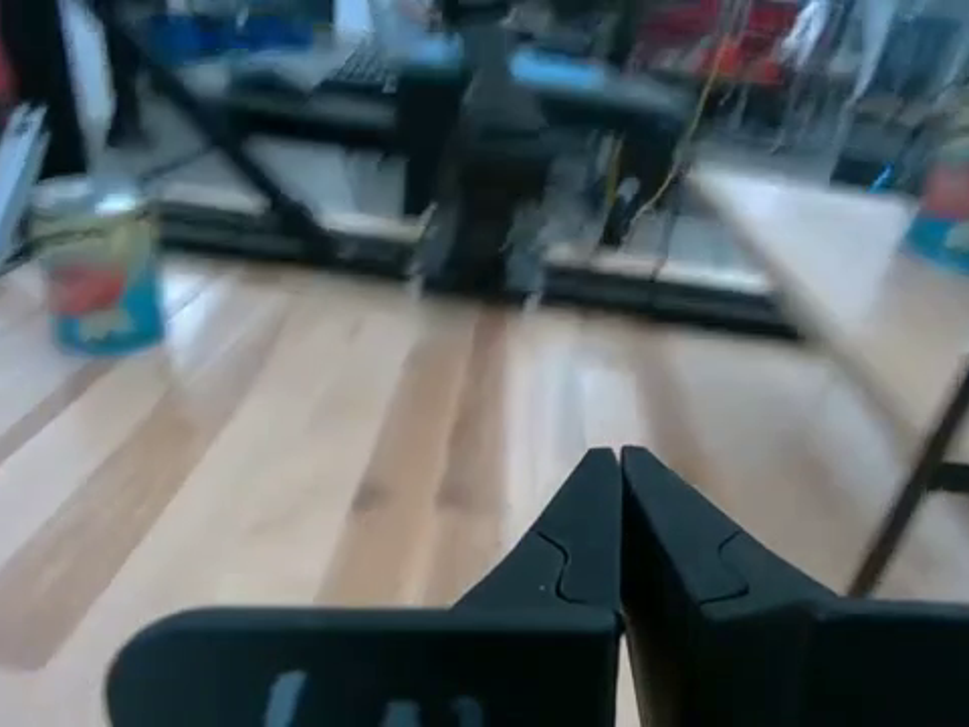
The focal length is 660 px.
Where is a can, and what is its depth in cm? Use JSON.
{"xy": [91, 225], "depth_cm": 39.6}
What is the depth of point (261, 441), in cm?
38.4
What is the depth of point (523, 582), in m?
0.063
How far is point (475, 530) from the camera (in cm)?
34.8
